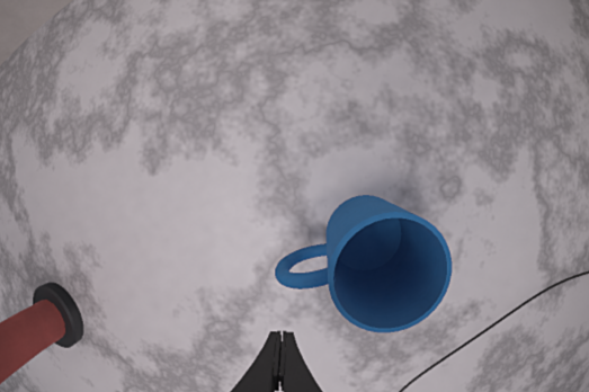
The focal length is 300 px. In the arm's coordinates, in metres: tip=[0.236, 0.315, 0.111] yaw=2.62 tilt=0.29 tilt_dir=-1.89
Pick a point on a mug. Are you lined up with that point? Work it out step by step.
Mug: pixel (376, 265)
Where the gripper would land: (303, 252)
Gap right in the image ≈ 0.064 m
Gap up in the image ≈ -0.012 m
Image right, in the arm's axes = (cos(yaw), sin(yaw)) = (cos(2.62), sin(2.62)) = (-0.867, 0.498)
Image up, in the arm's axes = (-sin(yaw), cos(yaw)) = (-0.498, -0.867)
Move = gap right × image right + gap up × image up = 0.064 × (-0.867, 0.498) + (-0.012) × (-0.498, -0.867) = (-0.050, 0.042) m
Target = tip + move = (0.236, 0.315) + (-0.050, 0.042) = (0.186, 0.357) m
Length of the move = √((-0.050)² + 0.042²) = 0.065 m
Lined up (within 0.02 m)? 0.065 ≥ 0.02, so no
